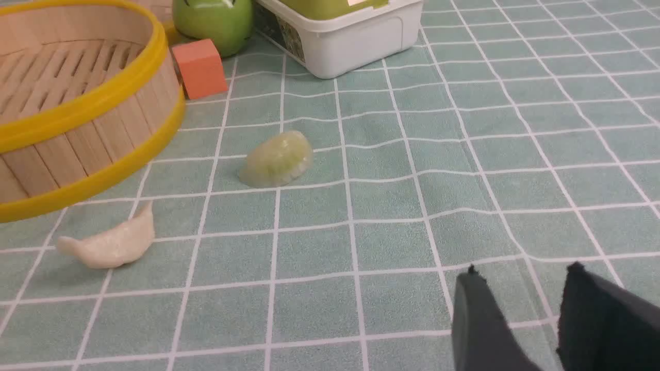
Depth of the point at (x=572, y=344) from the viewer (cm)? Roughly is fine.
around 11cm
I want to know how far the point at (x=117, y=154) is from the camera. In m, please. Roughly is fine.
around 0.33m
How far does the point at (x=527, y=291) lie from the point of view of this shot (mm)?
around 251mm
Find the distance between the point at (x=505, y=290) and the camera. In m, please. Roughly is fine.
around 0.25m
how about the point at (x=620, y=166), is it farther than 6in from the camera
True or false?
true
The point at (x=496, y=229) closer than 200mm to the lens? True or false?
false
